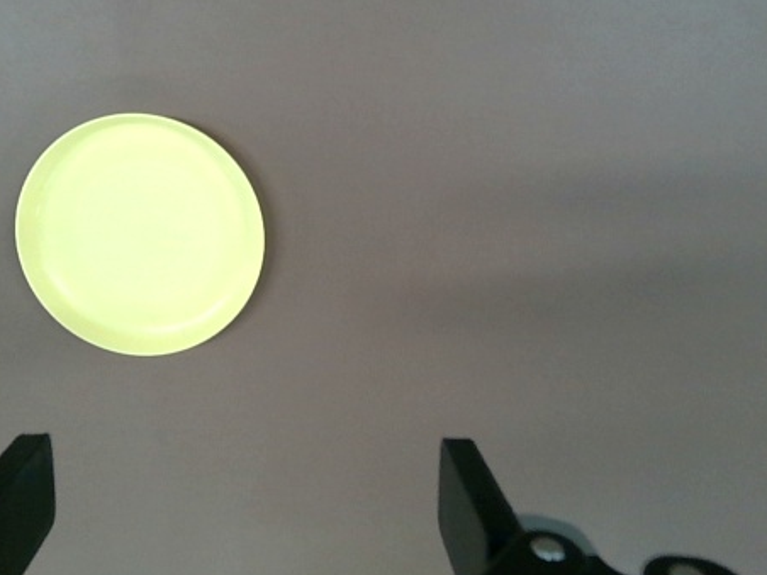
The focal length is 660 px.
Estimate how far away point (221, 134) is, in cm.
49.0
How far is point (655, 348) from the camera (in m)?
0.516
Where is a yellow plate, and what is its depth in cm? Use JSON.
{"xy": [136, 221], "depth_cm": 50.0}
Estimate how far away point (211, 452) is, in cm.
54.1
